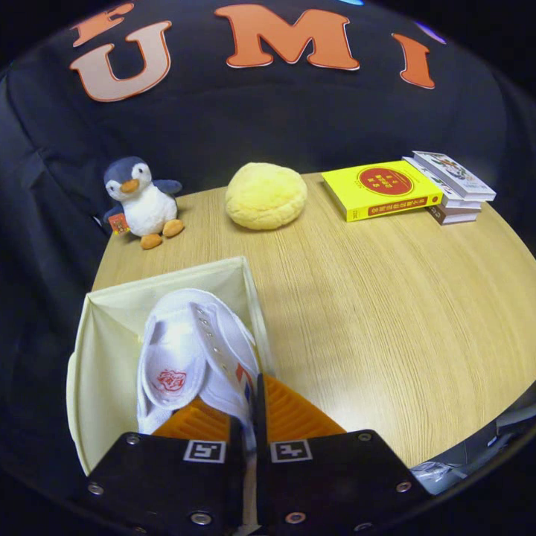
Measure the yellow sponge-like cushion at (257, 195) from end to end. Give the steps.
Actual size ≈ 15.0 cm
Endpoints: (225, 194), (305, 198)
Apparent size = √((305 − 225)² + (198 − 194)²) = 80 px
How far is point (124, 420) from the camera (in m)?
0.220
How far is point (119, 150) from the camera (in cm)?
55.6
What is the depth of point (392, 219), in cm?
46.1
